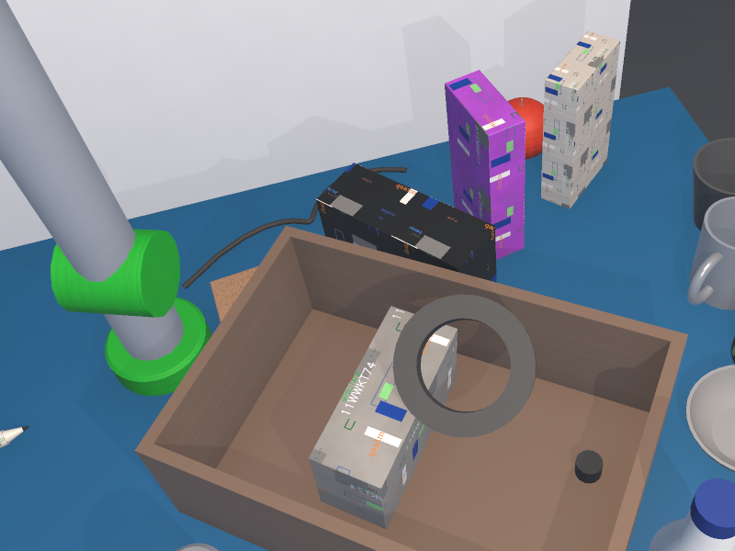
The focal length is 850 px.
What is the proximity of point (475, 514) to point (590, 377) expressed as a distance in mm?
164

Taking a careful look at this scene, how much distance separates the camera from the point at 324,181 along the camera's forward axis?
3.404ft

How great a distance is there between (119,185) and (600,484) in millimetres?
779

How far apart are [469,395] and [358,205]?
22.1 centimetres

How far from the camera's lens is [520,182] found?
84.9 cm

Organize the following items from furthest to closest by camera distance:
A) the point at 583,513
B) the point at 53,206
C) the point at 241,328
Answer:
the point at 241,328, the point at 583,513, the point at 53,206

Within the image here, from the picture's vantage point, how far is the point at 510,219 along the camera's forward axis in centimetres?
88.4

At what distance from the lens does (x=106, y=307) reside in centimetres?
77.3

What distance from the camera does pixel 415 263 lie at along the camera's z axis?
2.560 ft

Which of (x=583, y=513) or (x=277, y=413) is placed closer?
(x=583, y=513)

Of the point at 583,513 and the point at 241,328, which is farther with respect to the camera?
the point at 241,328

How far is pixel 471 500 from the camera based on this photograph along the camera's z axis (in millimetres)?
753

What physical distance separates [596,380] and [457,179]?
0.270 metres

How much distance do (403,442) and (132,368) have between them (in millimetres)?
309

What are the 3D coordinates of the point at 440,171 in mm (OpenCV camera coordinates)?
(87, -125, 1022)

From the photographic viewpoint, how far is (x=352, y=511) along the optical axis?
0.750m

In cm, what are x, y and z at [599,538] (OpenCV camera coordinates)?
(19.5, 22.1, 71.7)

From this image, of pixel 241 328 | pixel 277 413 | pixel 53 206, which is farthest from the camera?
pixel 277 413

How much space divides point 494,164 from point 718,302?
26.2cm

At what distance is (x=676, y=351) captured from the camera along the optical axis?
68.6 cm

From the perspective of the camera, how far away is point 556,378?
2.651ft

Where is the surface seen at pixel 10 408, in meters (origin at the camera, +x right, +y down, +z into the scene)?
(-0.371, 0.138, 0.887)

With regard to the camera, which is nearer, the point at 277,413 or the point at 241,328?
the point at 241,328
